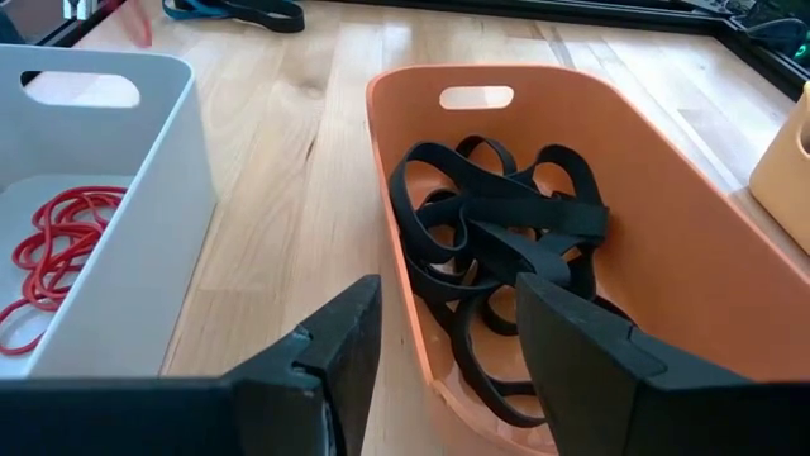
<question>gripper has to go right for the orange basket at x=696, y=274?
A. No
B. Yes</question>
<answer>B</answer>
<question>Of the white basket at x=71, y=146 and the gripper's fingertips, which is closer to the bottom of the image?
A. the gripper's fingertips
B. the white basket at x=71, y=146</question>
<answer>A</answer>
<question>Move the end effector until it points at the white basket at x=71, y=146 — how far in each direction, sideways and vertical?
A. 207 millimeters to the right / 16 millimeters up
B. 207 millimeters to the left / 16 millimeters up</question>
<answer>B</answer>
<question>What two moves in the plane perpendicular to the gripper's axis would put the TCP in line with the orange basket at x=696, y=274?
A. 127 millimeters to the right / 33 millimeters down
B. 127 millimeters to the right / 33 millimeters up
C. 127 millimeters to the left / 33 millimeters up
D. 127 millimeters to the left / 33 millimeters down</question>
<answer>A</answer>
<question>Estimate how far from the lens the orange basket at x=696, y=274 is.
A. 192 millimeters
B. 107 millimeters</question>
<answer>A</answer>
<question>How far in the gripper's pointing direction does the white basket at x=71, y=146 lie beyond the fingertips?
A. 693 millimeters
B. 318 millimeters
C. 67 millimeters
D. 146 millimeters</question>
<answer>D</answer>
